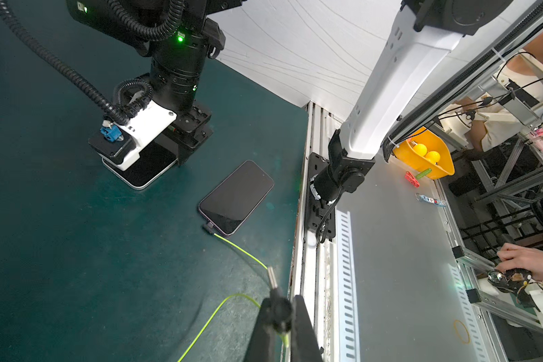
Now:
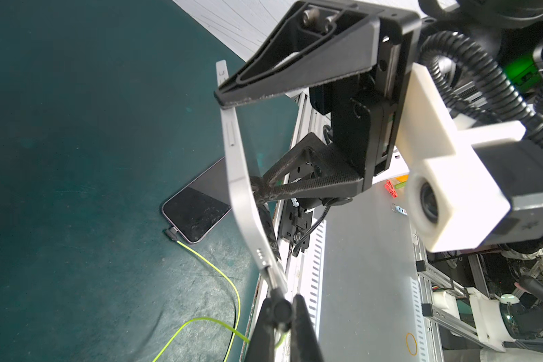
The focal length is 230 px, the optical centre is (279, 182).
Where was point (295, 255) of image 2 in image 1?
[322, 243]
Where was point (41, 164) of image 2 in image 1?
[101, 177]
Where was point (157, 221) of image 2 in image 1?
[195, 218]
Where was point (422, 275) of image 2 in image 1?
[461, 261]
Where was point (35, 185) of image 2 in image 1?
[98, 194]
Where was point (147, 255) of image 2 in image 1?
[190, 247]
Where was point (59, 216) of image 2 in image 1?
[118, 217]
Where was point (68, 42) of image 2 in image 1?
[114, 84]
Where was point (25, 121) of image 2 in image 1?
[88, 146]
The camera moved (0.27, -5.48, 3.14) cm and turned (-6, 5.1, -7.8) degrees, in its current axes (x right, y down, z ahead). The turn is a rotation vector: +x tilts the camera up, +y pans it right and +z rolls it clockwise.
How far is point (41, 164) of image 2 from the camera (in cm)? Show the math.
Same point in image 1: (101, 177)
Lens distortion: small
Without the rotation = (101, 177) rotated by (6, -5.1, 7.8) degrees = (67, 123)
Parallax in y = 123 - 164 = -41 px
Pixels from centre = 123 - 182 = -59 px
Depth = (focal length × move down - pixels from centre × move ahead) / parallax = (230 × (-5.48) - (-59) × 3.14) / (-41) = (-1260.4 - (-185.26)) / (-41) = -1075.14 / (-41) = 26.2 cm
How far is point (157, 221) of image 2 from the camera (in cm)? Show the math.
Same point in image 1: (195, 218)
Lens distortion: small
Without the rotation = (195, 218) rotated by (6, -5.1, 7.8) degrees = (169, 181)
Parallax in y = 181 - 221 = -40 px
Pixels from centre = 181 - 182 = -1 px
Depth = (focal length × move down - pixels from centre × move ahead) / parallax = (230 × (-5.48) - (-1) × 3.14) / (-40) = (-1260.4 - (-3.14)) / (-40) = -1257.26 / (-40) = 31.4 cm
